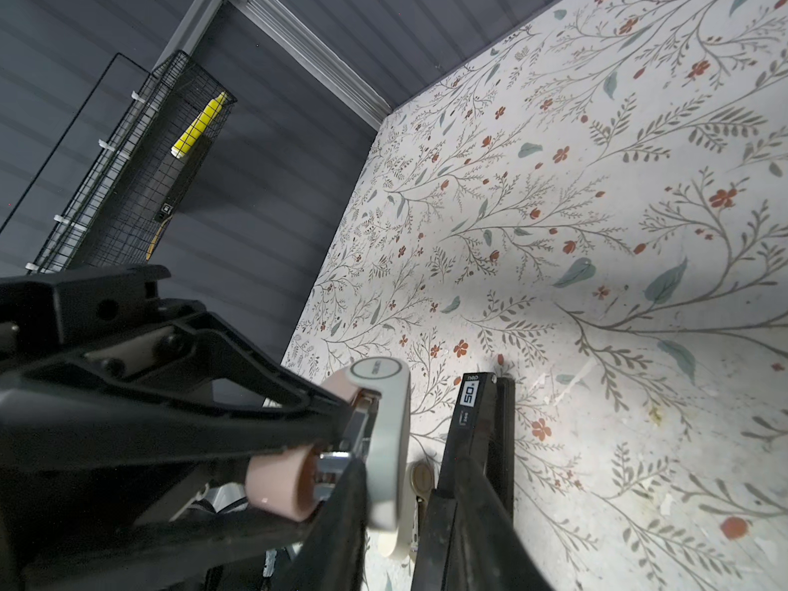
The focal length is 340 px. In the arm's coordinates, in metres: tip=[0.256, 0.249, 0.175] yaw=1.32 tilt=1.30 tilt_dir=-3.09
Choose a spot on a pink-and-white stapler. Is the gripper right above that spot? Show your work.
Pink-and-white stapler: at (390, 433)
Going straight down, the gripper lands at: (409, 475)
Gap right in the picture ≈ -0.004 m
Gap up in the picture ≈ 0.010 m
Picture right, in the arm's axes = (cos(yaw), sin(yaw)) = (cos(1.32), sin(1.32)) = (0.248, 0.969)
Picture up, in the arm's axes = (-sin(yaw), cos(yaw)) = (-0.969, 0.248)
Move = gap right · picture right + gap up · picture up = -0.004 · (0.248, 0.969) + 0.010 · (-0.969, 0.248) = (-0.011, -0.001) m
Target = tip + move = (0.256, 0.249) + (-0.011, -0.001) = (0.245, 0.248) m
Length of the move = √((-0.011)² + (-0.001)²) = 0.011 m
Lined up (within 0.02 m)? 0.011 < 0.02, so yes
